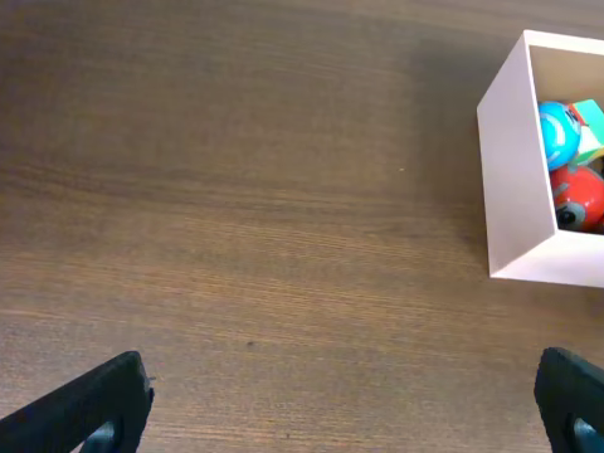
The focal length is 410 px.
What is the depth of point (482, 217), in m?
0.382
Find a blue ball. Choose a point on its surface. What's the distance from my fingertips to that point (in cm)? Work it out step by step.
Where the fingertips would meet: at (343, 371), depth ≈ 9.5 cm
Blue ball: at (556, 117), depth ≈ 33.1 cm
Ahead = object depth - fingertip depth = 33.1 - 9.5 = 23.6 cm
Right of the fingertips ≈ 17.1 cm
Down from the fingertips ≈ -12.3 cm
Distance = √(ahead² + right² + down²) = √(23.6² + 17.1² + (-12.3)²) = 31.6 cm
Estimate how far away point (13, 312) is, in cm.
30.6
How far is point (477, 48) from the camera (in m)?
0.470
